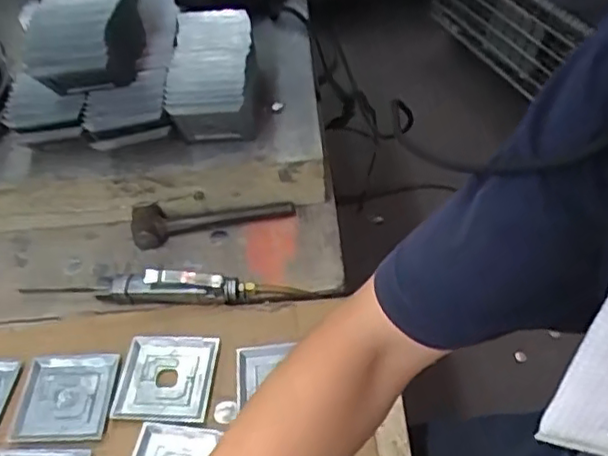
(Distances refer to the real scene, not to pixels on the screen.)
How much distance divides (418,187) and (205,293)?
120.1 centimetres

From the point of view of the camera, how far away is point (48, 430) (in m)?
0.587

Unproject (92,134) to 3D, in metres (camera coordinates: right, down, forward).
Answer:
(-0.233, -0.103, 0.697)

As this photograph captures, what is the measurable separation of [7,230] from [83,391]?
28.0 cm

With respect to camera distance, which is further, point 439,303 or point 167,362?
point 167,362

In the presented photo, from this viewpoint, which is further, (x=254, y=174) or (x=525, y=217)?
(x=254, y=174)

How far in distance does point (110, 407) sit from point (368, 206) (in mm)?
1132

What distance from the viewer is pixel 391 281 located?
15.28 inches

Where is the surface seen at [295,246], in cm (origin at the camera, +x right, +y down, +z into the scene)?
(-1.0, 2.1, 71.6)

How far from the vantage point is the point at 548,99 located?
0.322 metres

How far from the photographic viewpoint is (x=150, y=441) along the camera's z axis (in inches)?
22.34

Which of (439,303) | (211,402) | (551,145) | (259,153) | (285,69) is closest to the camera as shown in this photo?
(551,145)

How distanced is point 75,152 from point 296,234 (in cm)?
28.0

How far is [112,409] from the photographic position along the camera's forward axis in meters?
0.600

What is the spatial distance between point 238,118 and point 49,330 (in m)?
0.308

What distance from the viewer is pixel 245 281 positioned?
26.10 inches

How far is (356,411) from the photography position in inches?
15.37

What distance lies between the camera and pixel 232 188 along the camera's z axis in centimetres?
73.6

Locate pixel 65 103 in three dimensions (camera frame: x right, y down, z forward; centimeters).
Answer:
(-27.0, -14.1, 71.7)

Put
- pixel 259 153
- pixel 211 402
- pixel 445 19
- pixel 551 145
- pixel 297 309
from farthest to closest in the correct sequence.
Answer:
pixel 445 19
pixel 259 153
pixel 297 309
pixel 211 402
pixel 551 145

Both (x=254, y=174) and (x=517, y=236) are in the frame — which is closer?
(x=517, y=236)

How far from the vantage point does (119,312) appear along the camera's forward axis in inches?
26.70

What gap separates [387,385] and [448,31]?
5.316 feet
